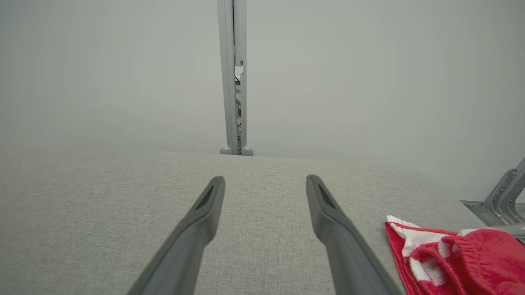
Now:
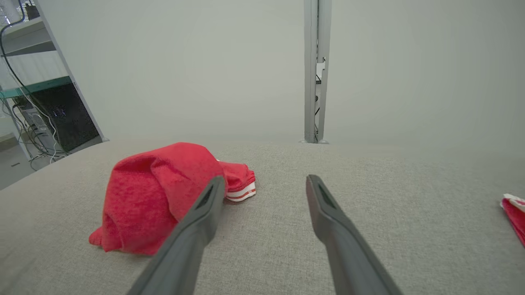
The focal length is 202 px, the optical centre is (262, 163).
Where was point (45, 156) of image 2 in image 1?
out of view
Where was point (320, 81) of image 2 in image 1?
[239, 82]
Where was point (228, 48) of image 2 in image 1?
[131, 37]
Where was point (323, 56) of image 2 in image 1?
[241, 59]
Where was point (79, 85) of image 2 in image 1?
out of view
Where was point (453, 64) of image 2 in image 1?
[359, 78]
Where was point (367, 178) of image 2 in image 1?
[264, 200]
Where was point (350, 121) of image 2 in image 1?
[271, 127]
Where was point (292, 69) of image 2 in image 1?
[208, 69]
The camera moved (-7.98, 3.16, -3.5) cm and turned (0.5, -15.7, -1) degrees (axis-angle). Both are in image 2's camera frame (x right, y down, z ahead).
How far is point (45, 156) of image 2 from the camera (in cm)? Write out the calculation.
Match in image 1: out of view, so can't triangulate
Depth: about 146.1 cm
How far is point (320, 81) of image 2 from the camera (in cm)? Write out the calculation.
Match in image 1: (239, 82)
Lens distortion: small
Corrected for the turn = (239, 82) rotated by (-0.5, 15.7, 1) degrees = (296, 84)
Parallax in x = 296 - 320 = -24 px
Pixels from centre = 296 - 262 = 34 px
Depth = (focal length * move right - pixels from centre * move ahead) / parallax = (202 * (-7.98) - 34 * (-3.5)) / (-24) = (-1611.96 - (-119)) / (-24) = -1492.96 / (-24) = 62.2 cm
